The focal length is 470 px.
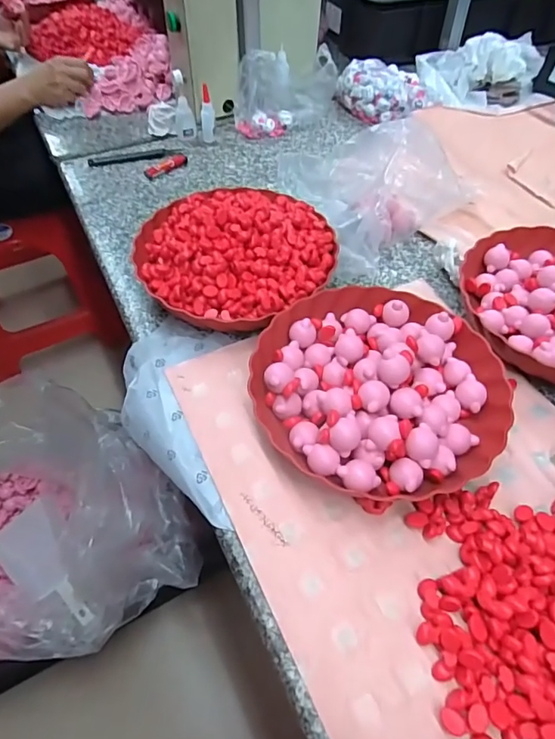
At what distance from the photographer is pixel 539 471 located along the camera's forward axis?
44.3 cm

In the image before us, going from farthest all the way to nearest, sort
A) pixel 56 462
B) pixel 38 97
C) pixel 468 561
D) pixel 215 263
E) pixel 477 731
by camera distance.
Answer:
pixel 56 462
pixel 38 97
pixel 215 263
pixel 468 561
pixel 477 731

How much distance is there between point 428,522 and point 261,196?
0.424 meters

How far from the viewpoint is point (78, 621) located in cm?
83.8

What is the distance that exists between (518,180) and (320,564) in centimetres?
68.2

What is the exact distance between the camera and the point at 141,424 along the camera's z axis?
47.3cm

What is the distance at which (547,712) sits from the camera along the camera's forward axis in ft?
1.031

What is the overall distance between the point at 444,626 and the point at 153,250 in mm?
496

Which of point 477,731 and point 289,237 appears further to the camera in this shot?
point 289,237

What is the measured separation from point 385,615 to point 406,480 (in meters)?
0.109

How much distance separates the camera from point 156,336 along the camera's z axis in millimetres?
541

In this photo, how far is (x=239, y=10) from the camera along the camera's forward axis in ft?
2.484

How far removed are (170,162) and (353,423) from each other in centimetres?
56.6

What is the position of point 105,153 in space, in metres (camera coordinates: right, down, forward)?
(-0.291, -0.366, 0.793)

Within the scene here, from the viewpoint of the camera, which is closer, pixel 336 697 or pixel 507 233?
pixel 336 697

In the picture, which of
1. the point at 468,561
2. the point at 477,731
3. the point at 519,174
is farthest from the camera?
the point at 519,174

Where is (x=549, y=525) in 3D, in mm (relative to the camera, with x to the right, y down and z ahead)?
(234, 134, 403)

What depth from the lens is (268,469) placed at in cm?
43.5

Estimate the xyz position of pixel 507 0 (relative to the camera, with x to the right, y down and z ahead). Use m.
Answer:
(0.497, -0.797, 1.011)

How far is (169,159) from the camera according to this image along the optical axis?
0.764 m

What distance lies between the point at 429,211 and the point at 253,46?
44.6 cm

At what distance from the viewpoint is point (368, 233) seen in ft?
1.944

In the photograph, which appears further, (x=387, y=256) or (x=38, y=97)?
(x=38, y=97)
